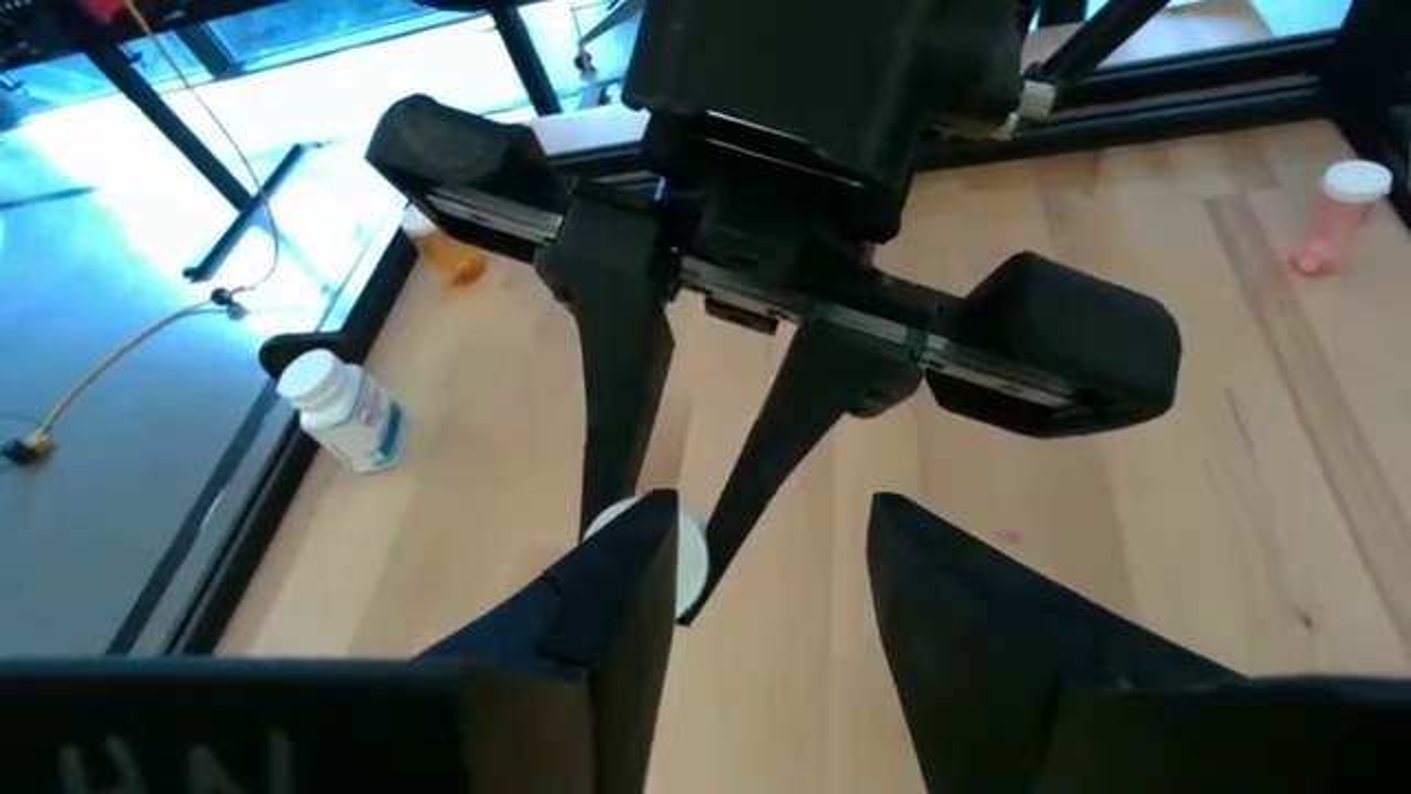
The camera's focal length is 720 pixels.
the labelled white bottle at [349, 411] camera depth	46.5 centimeters
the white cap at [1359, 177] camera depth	36.8 centimeters
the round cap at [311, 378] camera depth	45.7 centimeters
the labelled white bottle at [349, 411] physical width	5.2 centimeters
